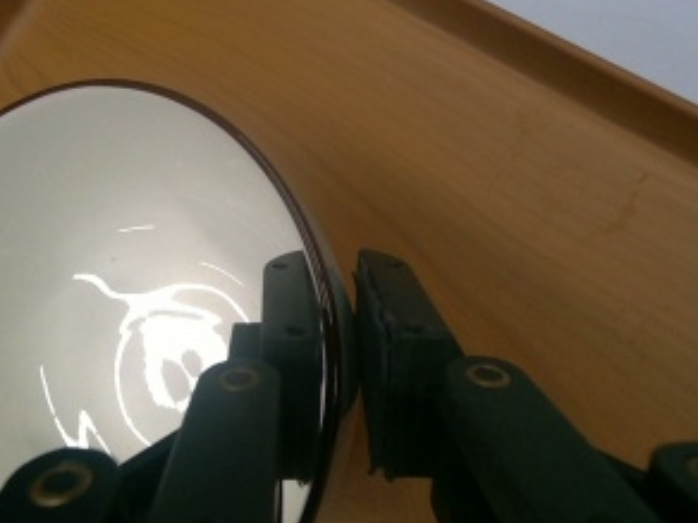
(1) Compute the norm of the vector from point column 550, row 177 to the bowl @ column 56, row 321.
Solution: About 14.5 cm
